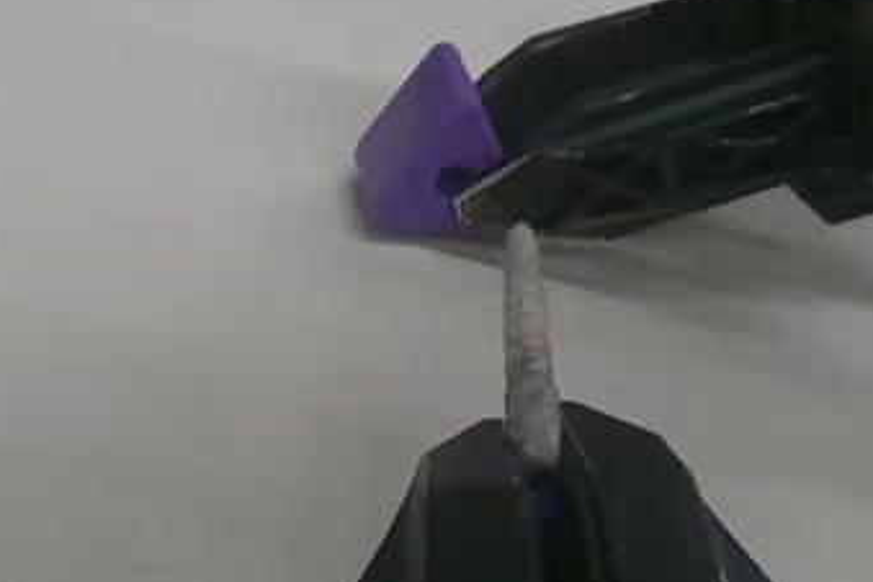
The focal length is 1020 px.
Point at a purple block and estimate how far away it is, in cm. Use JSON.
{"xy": [421, 155], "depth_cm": 19.1}
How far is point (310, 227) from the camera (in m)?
0.201
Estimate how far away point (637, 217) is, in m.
0.190
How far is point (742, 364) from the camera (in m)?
0.190
